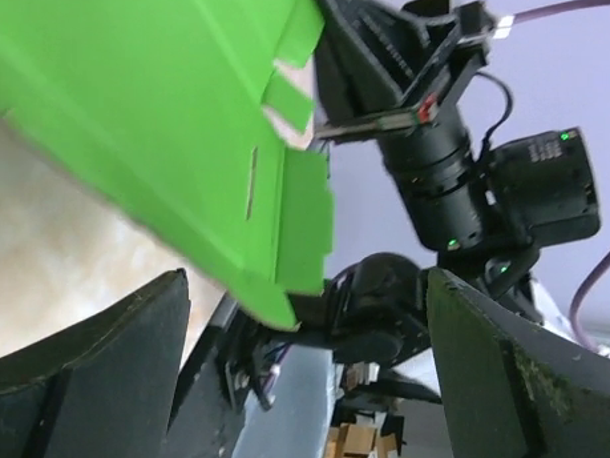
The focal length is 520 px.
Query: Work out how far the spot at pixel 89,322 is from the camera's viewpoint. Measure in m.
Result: 0.102 m
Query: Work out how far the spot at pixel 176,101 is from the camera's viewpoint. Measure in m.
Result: 0.170 m
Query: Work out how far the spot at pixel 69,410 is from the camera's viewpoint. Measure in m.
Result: 0.077 m
